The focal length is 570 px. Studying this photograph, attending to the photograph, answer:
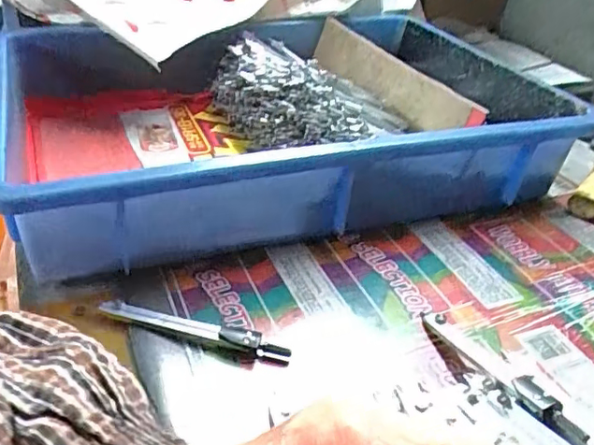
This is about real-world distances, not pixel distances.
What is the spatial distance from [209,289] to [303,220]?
0.268 ft

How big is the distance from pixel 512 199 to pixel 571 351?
14.0 centimetres

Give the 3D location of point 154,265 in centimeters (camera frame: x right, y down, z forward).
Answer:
(-9.4, 2.8, 36.9)

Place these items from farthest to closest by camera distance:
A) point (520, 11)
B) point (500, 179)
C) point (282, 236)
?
point (520, 11) → point (500, 179) → point (282, 236)

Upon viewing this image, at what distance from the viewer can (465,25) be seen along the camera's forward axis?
75.0 centimetres

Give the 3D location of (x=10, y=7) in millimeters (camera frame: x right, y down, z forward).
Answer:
(-299, -225, 572)

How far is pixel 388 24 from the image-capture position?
624mm

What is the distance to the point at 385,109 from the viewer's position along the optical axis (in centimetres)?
49.3

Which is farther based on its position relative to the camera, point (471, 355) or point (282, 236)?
point (282, 236)

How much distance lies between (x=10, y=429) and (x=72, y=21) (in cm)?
45.6

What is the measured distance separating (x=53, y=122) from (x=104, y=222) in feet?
0.794

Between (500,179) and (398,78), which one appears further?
(398,78)

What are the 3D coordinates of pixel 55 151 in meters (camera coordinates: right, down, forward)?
(-0.218, -0.064, 0.498)

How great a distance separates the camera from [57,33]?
0.534m

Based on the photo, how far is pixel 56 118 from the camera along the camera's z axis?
0.523 meters

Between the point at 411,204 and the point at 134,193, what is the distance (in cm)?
20.4

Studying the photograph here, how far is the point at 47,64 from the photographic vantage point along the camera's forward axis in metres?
0.529

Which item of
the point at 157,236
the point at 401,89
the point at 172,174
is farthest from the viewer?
the point at 401,89

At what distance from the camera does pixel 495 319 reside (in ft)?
1.179

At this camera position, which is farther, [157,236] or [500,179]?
[500,179]

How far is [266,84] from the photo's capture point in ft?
1.599

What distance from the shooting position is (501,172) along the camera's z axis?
1.399 feet

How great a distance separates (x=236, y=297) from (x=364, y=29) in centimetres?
38.7
